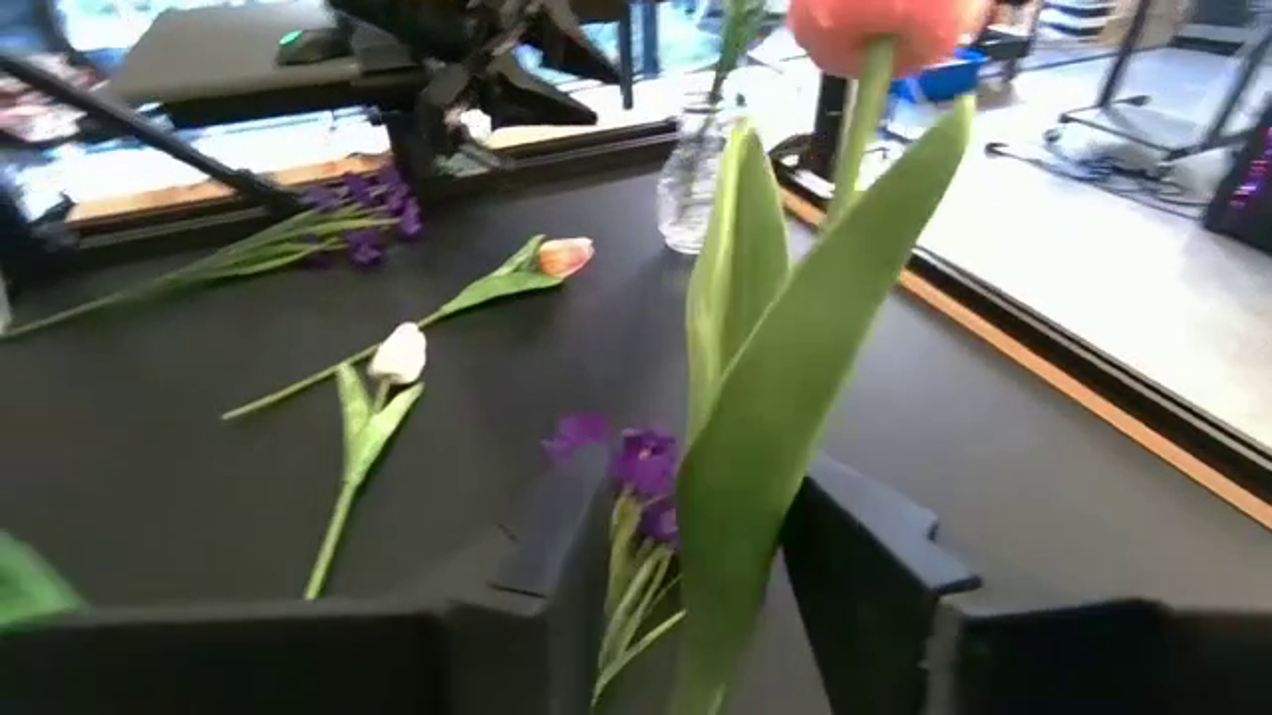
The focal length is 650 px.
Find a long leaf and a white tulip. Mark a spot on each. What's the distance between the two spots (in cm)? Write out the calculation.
Long leaf: at (748, 457), depth ~ 9.3 cm
White tulip: at (400, 358), depth ~ 45.3 cm
Gap in the image plane ~ 18.8 cm
Depth gap = 45.3 - 9.3 = 36.0 cm
Distance = sqrt(gap in the image plane**2 + depth gap**2) = sqrt(18.8**2 + 36.0**2) = 40.6 cm
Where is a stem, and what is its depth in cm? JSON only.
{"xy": [346, 487], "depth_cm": 38.2}
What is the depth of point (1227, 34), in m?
3.964
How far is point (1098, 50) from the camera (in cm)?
439.7
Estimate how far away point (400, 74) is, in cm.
61.2
